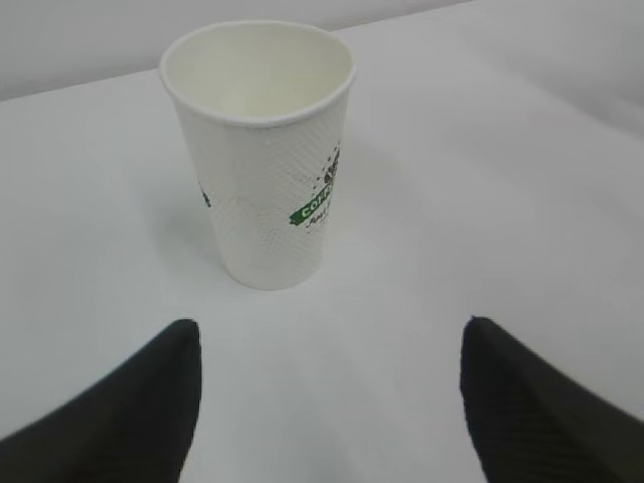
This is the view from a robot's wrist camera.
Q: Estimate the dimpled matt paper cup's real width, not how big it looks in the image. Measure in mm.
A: Approximately 66 mm.
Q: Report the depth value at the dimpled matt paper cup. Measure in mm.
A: Approximately 185 mm.
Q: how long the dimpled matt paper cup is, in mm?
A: Approximately 125 mm.
